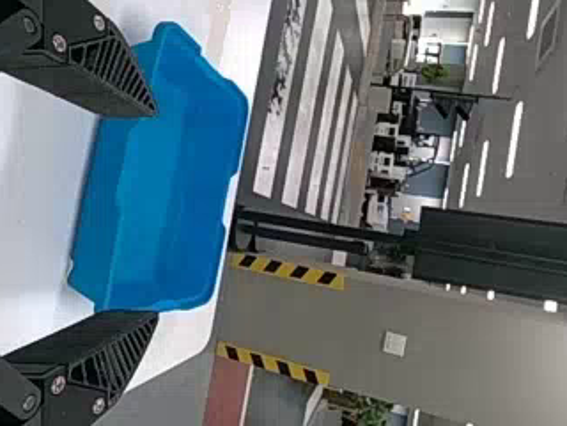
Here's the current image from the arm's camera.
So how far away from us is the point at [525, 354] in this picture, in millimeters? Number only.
2160
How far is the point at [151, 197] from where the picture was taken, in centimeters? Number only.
54.5
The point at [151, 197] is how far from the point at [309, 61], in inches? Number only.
135.5
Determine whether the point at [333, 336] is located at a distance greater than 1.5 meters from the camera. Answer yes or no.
Yes.
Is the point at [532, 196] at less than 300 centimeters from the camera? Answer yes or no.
No.
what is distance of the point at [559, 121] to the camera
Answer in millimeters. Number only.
4604
